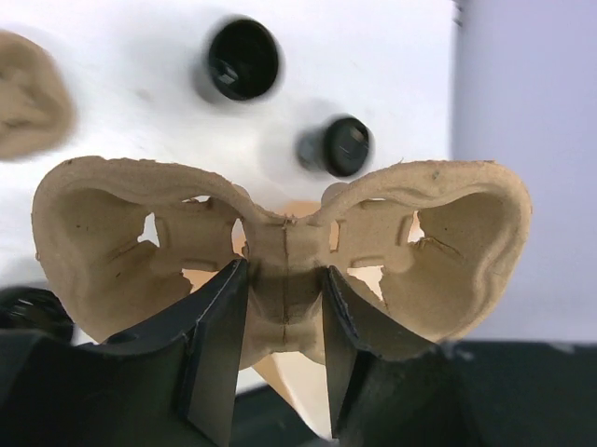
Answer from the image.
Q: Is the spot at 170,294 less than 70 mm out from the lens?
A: no
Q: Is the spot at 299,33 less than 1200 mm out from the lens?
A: yes
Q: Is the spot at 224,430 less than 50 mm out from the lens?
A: no
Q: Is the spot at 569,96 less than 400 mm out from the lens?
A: no
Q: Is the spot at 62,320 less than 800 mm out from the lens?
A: yes
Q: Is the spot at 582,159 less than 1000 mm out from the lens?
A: yes
